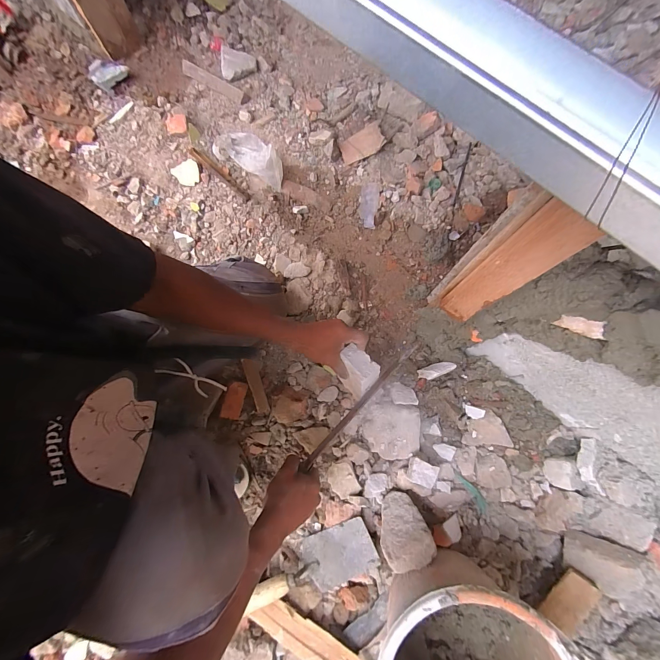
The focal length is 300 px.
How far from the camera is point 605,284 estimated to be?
335 mm

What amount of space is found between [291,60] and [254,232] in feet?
1.748

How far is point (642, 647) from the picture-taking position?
48.7cm

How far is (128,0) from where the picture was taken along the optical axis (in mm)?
803

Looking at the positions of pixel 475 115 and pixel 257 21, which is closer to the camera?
pixel 475 115

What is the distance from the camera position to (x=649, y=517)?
19.75 inches

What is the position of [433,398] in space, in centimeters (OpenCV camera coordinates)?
(21.5, 14.3, 63.3)

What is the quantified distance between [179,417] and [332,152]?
27.16 inches

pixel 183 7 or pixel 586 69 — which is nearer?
pixel 586 69

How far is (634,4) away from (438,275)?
1.096 meters

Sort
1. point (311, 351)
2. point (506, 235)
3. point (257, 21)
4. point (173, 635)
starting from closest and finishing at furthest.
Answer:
point (173, 635) → point (506, 235) → point (311, 351) → point (257, 21)

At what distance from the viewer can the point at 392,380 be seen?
0.641m

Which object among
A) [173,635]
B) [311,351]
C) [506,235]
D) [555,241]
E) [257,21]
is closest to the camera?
[173,635]

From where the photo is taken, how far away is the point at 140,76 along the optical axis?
0.803m

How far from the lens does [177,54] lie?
0.817m

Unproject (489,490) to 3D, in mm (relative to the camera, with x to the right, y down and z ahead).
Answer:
(301, 304, 575)

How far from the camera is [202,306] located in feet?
1.392

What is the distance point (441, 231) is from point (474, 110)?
557 mm

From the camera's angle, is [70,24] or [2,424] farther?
[70,24]

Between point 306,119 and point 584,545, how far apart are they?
1097 mm

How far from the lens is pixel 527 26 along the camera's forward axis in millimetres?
210

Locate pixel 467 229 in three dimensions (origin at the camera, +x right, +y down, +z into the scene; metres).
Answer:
(0.324, -0.237, 0.717)

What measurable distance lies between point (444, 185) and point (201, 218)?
0.592 m
